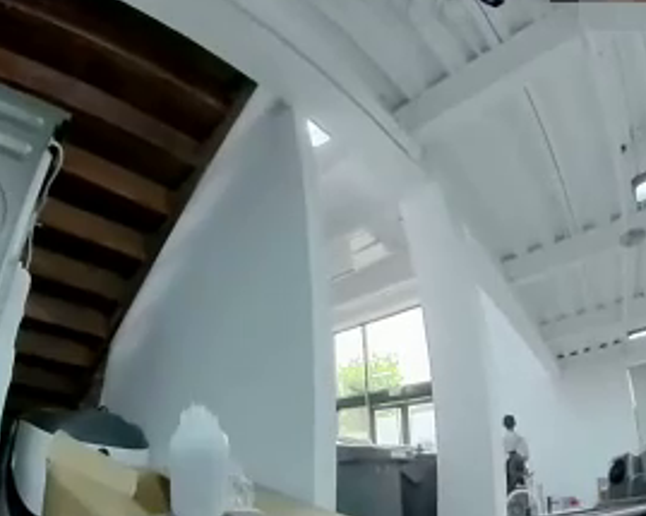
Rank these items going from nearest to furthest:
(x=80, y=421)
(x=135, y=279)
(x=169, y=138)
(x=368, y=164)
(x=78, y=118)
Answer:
(x=80, y=421) → (x=78, y=118) → (x=169, y=138) → (x=135, y=279) → (x=368, y=164)

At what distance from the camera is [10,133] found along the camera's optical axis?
1.975 feet

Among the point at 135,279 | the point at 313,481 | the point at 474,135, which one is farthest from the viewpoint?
the point at 474,135

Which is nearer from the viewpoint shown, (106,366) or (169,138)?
(169,138)

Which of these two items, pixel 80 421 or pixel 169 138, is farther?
pixel 169 138

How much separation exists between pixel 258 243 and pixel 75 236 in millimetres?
904

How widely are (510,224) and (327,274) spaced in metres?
2.199

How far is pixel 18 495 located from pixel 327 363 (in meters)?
1.126

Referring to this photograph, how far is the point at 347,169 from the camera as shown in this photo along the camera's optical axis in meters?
3.135

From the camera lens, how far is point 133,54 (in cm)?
131.8

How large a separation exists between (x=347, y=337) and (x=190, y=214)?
168.26 inches

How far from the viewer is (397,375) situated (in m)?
5.128

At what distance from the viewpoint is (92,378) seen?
1.840m

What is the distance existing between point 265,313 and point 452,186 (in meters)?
1.679

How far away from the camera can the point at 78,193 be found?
1.460 m

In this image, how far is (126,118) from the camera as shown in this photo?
4.727 feet

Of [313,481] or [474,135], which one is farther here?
[474,135]

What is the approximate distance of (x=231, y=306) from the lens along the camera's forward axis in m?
1.391

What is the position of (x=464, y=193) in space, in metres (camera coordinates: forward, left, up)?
(2.593, -0.951, 0.442)

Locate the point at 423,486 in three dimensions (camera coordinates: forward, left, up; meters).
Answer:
(1.577, -0.544, -1.029)

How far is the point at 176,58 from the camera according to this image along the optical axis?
4.911 ft

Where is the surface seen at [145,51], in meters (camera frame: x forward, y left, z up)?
(1.371, 0.669, 0.916)

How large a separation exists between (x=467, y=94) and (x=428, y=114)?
20.8 cm
